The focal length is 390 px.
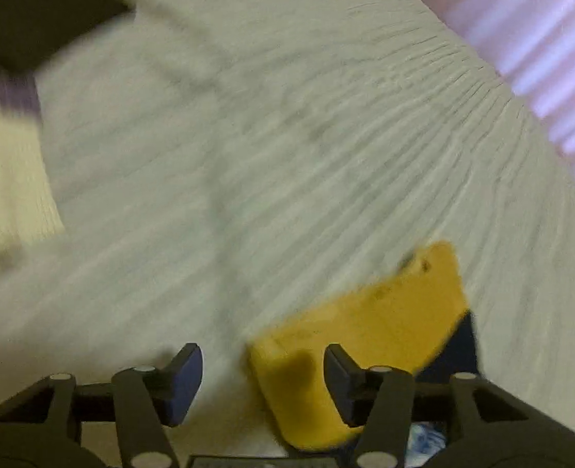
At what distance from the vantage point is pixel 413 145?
33.3 centimetres

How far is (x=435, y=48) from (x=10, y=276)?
2.023ft

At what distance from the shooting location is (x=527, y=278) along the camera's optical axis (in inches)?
13.15

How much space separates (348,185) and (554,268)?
30.7cm

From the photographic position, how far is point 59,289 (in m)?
0.150

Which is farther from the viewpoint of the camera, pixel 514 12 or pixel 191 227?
pixel 514 12

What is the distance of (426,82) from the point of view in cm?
42.9

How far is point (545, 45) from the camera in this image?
978 millimetres

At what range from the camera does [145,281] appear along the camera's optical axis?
170 mm

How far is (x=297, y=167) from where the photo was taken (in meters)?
0.248

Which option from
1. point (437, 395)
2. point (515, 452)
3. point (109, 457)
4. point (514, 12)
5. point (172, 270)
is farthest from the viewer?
point (514, 12)

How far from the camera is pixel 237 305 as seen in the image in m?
0.184

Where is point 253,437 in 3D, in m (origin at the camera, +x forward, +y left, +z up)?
(0.158, 0.014, -0.091)

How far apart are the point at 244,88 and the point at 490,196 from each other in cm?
26.8

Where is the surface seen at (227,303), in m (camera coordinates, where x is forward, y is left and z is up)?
(0.182, 0.029, -0.033)

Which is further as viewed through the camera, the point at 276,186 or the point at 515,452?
the point at 276,186

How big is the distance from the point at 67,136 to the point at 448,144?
0.343 m

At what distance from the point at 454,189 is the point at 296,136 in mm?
163

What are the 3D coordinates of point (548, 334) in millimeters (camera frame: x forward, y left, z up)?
(312, -259, -92)

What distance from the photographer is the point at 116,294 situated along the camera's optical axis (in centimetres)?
16.2

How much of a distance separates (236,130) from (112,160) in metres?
0.082

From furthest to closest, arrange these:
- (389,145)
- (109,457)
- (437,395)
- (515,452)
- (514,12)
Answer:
1. (514,12)
2. (389,145)
3. (109,457)
4. (437,395)
5. (515,452)

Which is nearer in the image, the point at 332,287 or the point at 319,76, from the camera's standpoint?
the point at 332,287
